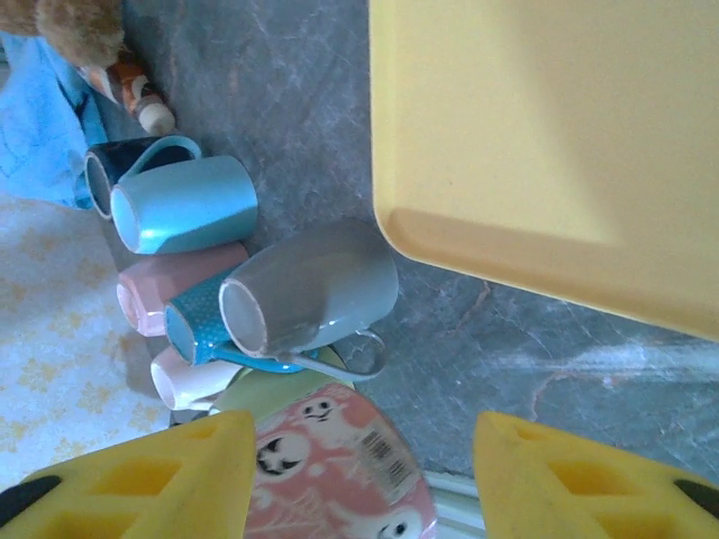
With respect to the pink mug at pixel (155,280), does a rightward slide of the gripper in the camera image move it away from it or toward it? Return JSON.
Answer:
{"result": "away from it"}
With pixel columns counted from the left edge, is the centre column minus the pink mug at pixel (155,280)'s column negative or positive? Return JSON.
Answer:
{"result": "positive"}
